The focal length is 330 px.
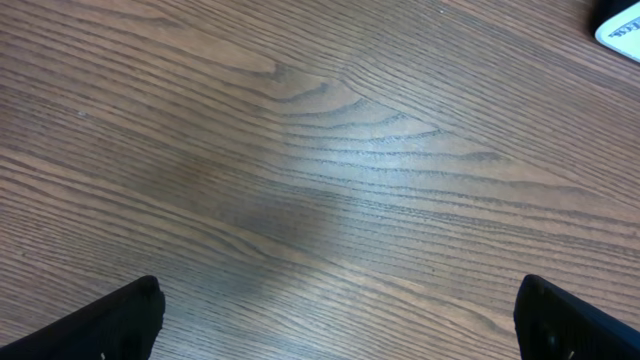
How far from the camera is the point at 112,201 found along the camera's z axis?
0.753ft

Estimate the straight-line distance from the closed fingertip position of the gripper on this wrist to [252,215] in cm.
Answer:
15.3

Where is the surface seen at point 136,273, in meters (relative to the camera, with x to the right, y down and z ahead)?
(-0.135, 0.068, 0.234)

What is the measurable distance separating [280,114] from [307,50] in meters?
0.051

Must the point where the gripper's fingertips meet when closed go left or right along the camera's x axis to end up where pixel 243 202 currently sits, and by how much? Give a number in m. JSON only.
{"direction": "left", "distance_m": 0.056}

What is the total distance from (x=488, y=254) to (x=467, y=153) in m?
0.083

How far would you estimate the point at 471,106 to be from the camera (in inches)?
9.85

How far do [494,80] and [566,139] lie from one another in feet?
0.256

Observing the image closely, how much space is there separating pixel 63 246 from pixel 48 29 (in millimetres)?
150

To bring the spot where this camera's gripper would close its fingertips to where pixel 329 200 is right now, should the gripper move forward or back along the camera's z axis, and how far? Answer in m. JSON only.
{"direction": "forward", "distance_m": 0.149}

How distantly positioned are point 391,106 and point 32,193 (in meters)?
0.263

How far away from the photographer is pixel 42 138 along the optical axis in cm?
22.3

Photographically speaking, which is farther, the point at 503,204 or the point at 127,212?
the point at 503,204

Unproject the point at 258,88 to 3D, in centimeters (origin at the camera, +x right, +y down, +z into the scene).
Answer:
(-4.6, -6.6, 23.4)

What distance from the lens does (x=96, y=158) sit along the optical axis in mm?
227

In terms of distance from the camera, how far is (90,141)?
22.6 centimetres

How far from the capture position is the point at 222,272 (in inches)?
9.44

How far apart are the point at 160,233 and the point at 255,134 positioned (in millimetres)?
99

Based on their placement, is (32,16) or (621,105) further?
(621,105)

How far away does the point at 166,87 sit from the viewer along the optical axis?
0.750 ft

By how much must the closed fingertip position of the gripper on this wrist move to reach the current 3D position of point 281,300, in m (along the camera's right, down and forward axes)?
(-0.030, 0.057, 0.150)

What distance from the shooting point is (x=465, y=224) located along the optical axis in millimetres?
255

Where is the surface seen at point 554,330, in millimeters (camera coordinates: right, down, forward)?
(46, 30, 64)

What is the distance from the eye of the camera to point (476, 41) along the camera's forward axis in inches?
9.74
